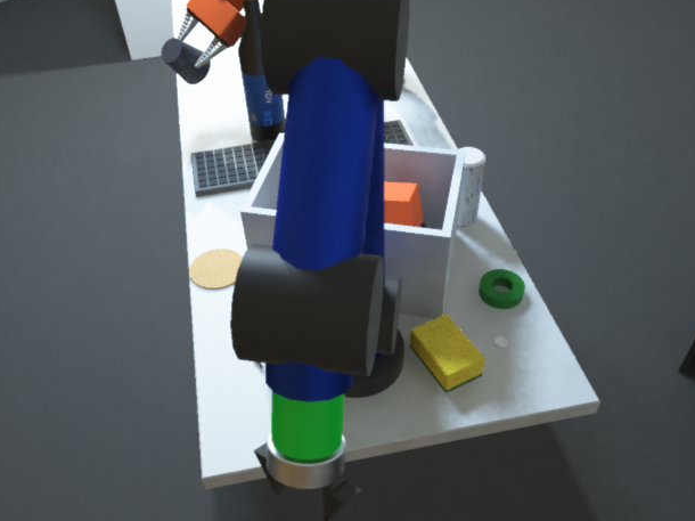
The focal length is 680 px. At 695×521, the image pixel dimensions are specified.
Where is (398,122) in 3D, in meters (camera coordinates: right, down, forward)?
(0.103, -0.281, 1.393)

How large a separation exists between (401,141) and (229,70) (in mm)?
515

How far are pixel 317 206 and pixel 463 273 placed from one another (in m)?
0.59

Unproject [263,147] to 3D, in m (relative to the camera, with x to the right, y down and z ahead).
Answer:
(-0.167, -0.225, 1.350)

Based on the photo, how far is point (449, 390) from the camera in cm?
93.7

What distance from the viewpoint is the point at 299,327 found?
547mm

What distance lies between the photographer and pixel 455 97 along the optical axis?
104.74 inches

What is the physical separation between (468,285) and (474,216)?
0.15 metres

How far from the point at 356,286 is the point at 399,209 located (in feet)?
1.57

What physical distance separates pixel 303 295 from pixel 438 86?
232.8 centimetres

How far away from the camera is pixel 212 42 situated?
1.31m

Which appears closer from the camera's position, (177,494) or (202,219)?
(202,219)

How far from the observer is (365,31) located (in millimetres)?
556

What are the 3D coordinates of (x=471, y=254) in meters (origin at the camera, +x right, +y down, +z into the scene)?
(0.206, -0.009, 1.134)

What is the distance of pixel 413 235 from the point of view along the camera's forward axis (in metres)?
0.93

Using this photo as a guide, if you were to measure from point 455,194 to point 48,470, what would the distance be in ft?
3.90

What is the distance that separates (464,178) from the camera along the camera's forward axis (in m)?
1.11

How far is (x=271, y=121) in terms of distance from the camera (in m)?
1.36

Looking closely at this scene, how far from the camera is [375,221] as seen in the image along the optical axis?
74.6 cm
